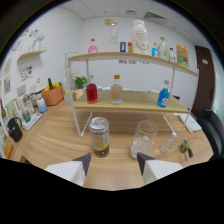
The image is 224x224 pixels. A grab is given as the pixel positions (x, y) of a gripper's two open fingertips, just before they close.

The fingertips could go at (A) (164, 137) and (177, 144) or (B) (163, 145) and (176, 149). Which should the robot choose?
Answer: A

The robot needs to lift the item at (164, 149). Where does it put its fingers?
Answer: [[164, 137], [177, 143]]

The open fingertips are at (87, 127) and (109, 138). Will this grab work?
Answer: Yes

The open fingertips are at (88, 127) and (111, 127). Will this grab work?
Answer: Yes

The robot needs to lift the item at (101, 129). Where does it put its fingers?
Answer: [[86, 132], [112, 129]]

